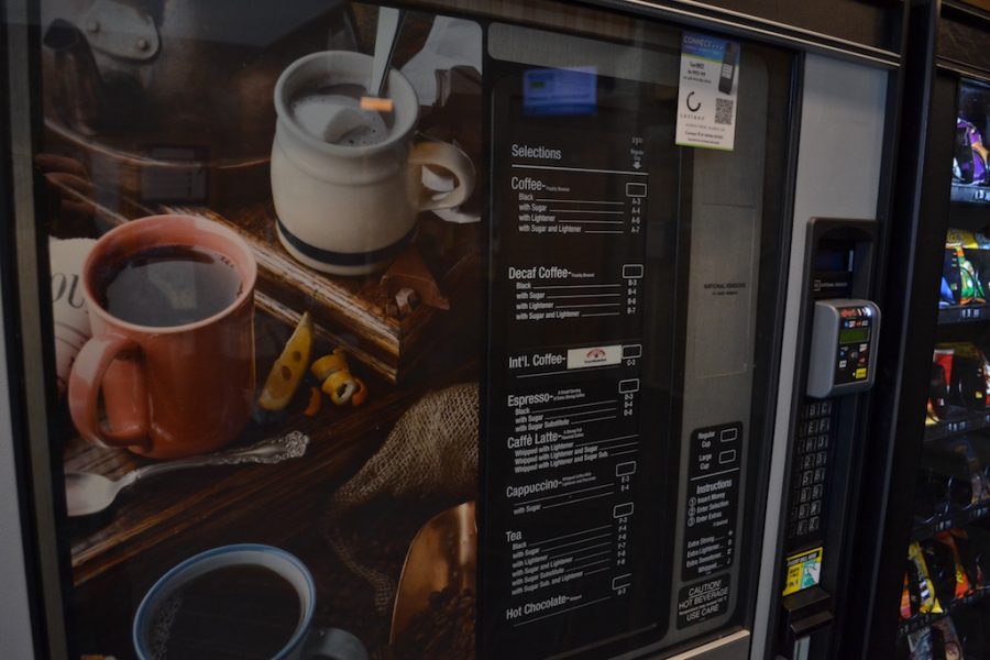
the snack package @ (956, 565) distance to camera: 1.30 m
